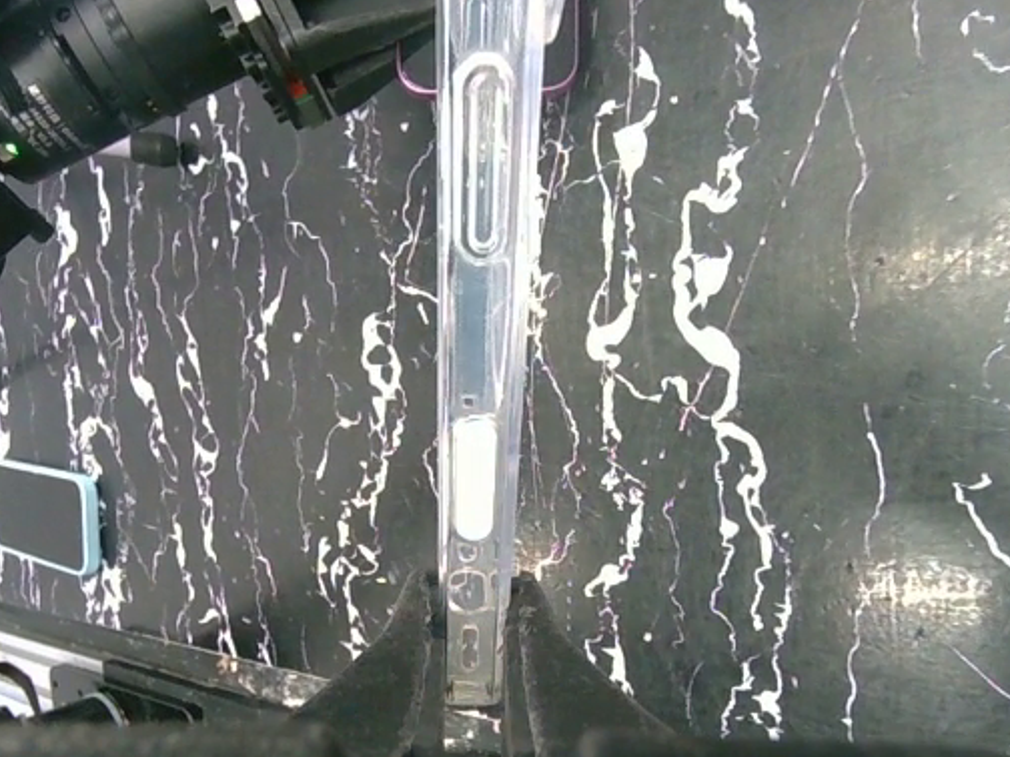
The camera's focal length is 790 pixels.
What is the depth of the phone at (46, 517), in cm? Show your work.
Physical size: about 7.8 cm
Endpoints: (46, 469), (46, 565)
Size in the image = 565 - 469 = 96 px
Depth = focal length * physical size / size in the image = 790 * 7.8 / 96 = 64.2 cm
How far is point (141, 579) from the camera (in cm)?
55.7
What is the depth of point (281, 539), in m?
0.462
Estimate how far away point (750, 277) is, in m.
0.291
